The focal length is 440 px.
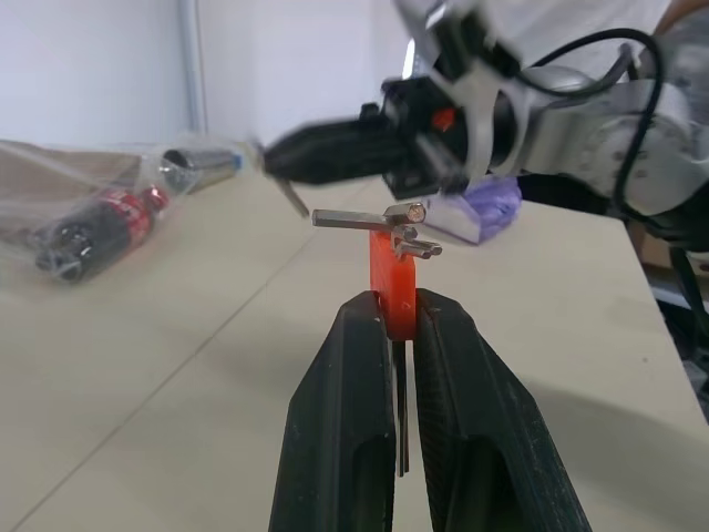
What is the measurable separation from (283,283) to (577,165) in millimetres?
283

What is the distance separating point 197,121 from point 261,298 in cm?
80.6

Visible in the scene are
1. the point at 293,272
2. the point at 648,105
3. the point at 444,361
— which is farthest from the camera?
the point at 293,272

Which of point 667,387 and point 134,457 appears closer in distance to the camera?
point 134,457

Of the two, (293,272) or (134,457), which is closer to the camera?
(134,457)

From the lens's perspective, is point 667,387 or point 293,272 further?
point 293,272

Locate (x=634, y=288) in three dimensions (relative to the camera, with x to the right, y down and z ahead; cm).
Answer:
(32.7, 2.1, 50.9)

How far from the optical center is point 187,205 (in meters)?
0.572

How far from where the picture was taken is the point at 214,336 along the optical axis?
1.193 feet

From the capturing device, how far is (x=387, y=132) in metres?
0.236

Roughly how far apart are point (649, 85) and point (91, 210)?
0.452 m

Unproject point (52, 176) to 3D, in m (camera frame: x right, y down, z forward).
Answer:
(-0.319, -0.100, 0.464)

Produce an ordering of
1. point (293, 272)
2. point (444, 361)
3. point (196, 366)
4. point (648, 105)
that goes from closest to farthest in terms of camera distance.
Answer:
point (444, 361), point (648, 105), point (196, 366), point (293, 272)

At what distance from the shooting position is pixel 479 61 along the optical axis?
0.216 metres

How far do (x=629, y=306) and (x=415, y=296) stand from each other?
481 millimetres

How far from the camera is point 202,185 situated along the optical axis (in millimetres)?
615

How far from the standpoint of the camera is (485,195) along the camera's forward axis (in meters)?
0.587

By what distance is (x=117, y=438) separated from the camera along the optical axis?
0.275 metres

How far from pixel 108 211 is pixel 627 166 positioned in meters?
0.434

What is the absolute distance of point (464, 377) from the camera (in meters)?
0.067

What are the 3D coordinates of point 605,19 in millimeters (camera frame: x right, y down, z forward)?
(437, -436, 754)

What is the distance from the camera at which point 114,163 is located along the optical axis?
49.1cm

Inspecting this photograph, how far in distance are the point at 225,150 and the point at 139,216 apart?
245 mm
